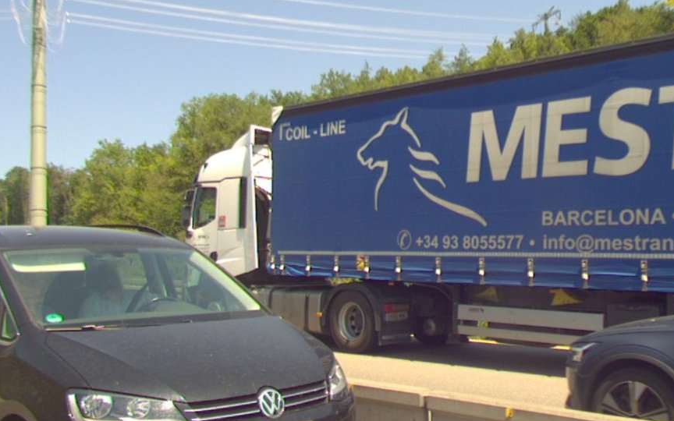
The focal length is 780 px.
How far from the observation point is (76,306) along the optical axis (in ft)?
20.9

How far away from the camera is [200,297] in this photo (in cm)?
585

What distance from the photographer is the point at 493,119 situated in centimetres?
1022

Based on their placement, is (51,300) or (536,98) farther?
(536,98)

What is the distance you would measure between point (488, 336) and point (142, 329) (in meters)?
7.19

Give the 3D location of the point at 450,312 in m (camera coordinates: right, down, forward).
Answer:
(1.63, 1.41, 11.00)

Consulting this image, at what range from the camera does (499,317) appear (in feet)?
37.2

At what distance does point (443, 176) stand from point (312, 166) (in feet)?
13.1

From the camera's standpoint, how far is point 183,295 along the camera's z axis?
5.89 meters

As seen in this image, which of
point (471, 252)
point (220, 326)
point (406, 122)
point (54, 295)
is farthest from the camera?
point (406, 122)

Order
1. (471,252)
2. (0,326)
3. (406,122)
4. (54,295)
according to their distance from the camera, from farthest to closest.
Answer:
(406,122), (471,252), (54,295), (0,326)

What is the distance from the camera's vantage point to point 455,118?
10.7 meters

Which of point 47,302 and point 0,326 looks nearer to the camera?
point 0,326

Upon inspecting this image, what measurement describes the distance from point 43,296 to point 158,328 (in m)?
1.84

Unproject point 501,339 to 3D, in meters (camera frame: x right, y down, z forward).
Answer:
(2.49, 1.89, 11.50)

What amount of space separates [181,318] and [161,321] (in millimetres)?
229

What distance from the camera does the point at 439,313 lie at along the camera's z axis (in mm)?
10837

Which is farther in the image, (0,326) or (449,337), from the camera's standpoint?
(449,337)

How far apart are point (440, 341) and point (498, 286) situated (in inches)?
44.5

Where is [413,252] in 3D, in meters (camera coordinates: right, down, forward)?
(1.12, 0.58, 11.19)

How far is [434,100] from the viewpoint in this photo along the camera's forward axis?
11036 millimetres

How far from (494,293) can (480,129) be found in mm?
2853

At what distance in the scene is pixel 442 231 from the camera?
10.7 meters
